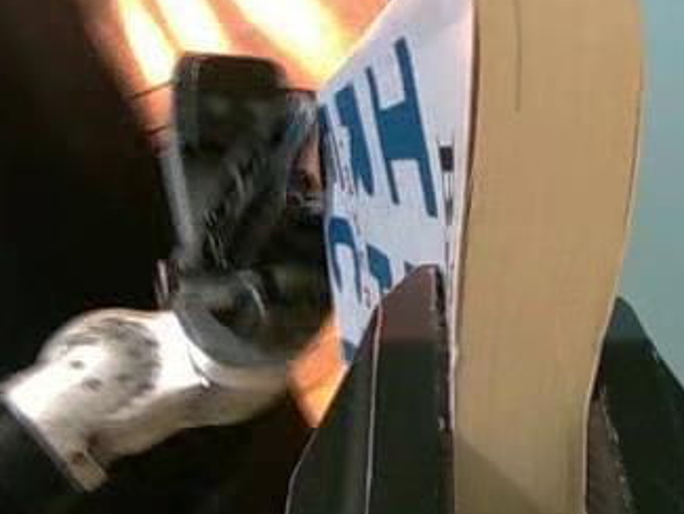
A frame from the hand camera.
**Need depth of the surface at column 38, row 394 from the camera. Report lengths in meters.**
0.355 m or so.

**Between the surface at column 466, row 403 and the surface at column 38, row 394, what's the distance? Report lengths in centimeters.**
About 31.4 cm apart.

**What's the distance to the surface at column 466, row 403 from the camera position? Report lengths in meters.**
Roughly 0.072 m from the viewpoint.

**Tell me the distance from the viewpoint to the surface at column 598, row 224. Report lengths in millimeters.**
The camera is 70 mm from the surface at column 598, row 224.

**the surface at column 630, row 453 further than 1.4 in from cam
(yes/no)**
yes

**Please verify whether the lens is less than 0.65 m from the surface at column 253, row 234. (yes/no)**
yes

